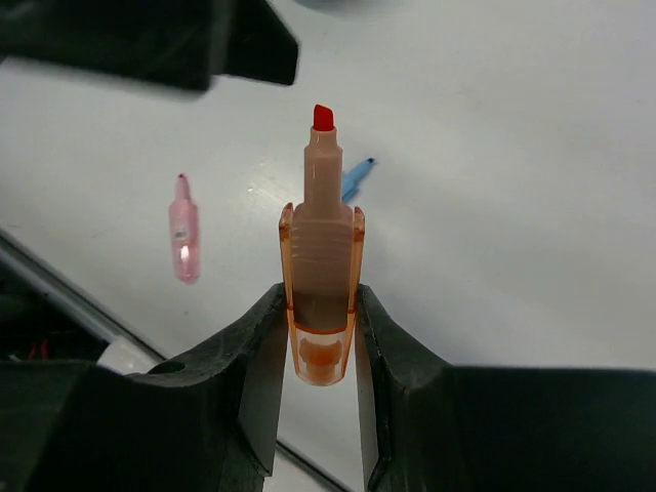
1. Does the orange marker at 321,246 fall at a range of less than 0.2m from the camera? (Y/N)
Y
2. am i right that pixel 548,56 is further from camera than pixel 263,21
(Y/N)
Y
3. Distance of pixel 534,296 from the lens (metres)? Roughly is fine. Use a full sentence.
Pixel 534,296 sits 0.36m from the camera.
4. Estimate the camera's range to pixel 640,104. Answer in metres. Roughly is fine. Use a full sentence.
Seen from the camera, pixel 640,104 lies at a depth of 0.38m.
